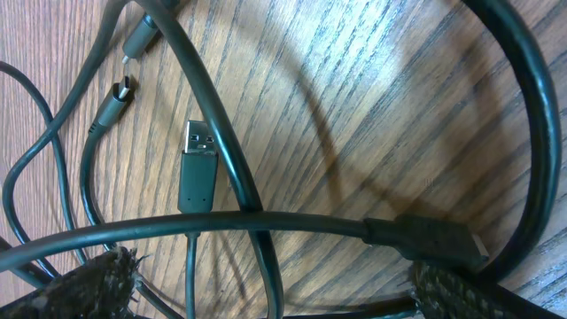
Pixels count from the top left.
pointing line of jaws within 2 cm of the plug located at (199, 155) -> no
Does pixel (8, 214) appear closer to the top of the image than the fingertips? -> yes
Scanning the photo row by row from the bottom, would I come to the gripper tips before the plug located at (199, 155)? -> yes
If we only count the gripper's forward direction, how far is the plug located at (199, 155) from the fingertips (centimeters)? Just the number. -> 3.4
